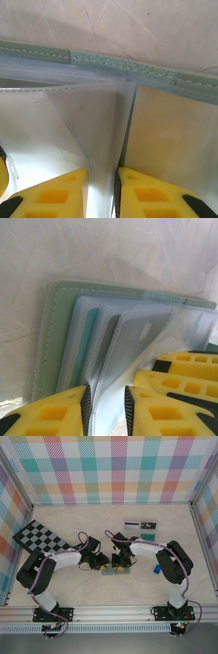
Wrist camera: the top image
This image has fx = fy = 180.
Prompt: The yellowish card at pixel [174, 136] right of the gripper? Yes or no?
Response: yes

